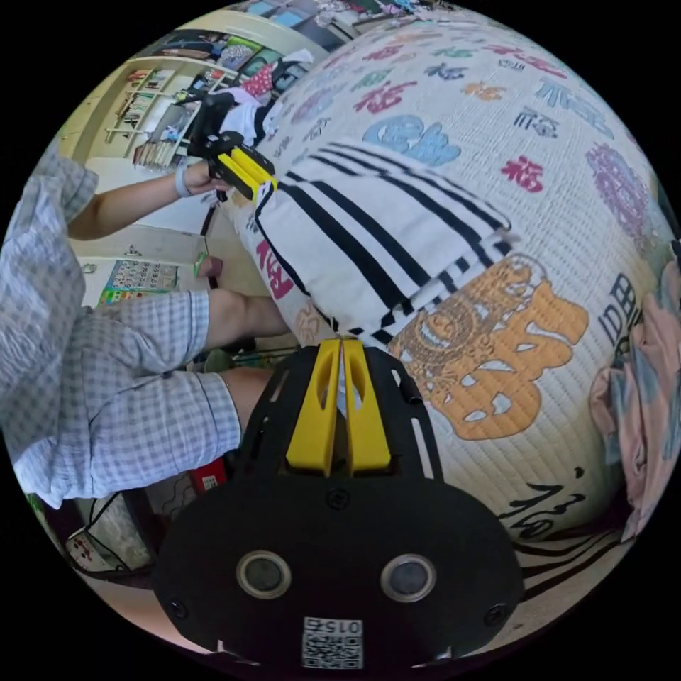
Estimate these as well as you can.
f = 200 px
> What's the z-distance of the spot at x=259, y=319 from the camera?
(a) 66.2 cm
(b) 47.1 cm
b
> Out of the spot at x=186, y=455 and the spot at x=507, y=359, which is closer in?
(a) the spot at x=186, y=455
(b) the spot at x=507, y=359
b
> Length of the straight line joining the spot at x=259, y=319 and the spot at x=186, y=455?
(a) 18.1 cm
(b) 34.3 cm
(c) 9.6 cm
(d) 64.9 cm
b
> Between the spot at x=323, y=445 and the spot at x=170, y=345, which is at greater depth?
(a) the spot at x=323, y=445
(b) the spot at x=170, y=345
b
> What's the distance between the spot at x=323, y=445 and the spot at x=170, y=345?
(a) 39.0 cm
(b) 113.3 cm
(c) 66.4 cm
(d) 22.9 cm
a
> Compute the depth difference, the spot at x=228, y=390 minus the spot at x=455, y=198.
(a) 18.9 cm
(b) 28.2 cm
a
